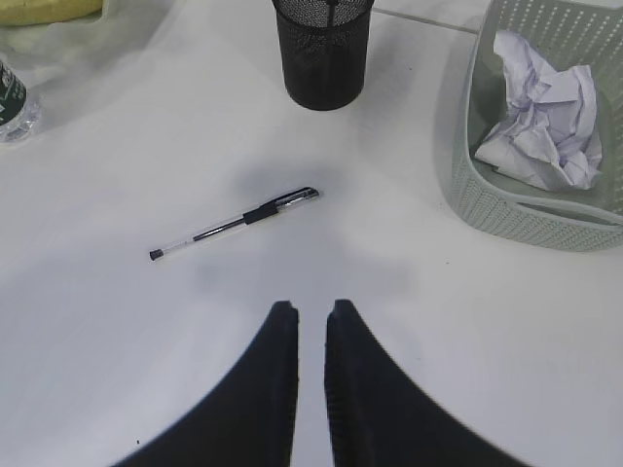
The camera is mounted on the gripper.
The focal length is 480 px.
Estimate the distance between the camera and the loose pen at x=234, y=223. I need it in centimeters. Answer in JSON. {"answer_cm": 41}
how far is the basket at x=468, y=185 away from the gripper tips
I need it in centimeters. Answer in JSON. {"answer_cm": 25}
Where is the loose pen at x=234, y=223 left-right relative to the gripper fingers, and how far? I need it in centimeters. Answer in JSON. Positive means left. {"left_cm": 6}
